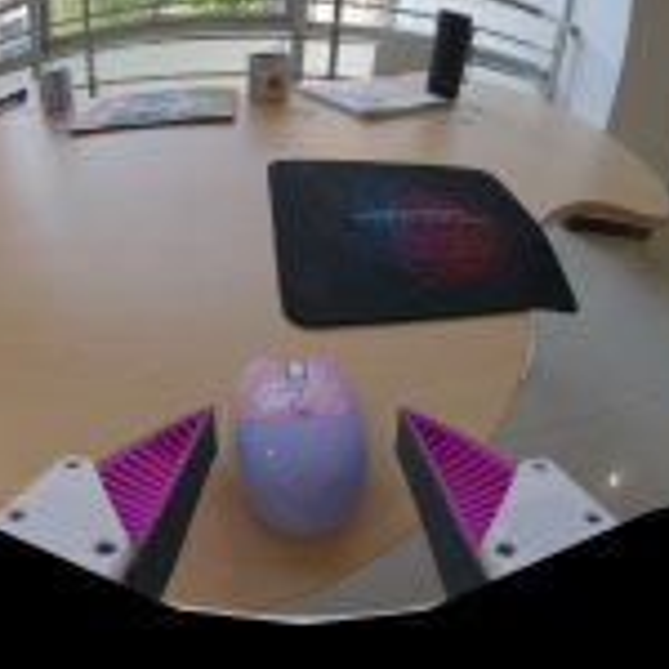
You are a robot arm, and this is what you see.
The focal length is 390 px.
light wooden table (x, y): 73,265
distance from camera to the surface at 323,256: 309 millimetres
direct distance the surface at 439,225–the surface at 479,243: 44 millimetres
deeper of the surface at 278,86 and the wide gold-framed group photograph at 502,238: not in the image
the dark mouse mat at 421,234 camera range: 347 millimetres
pale purple mouse pixel: 301,448
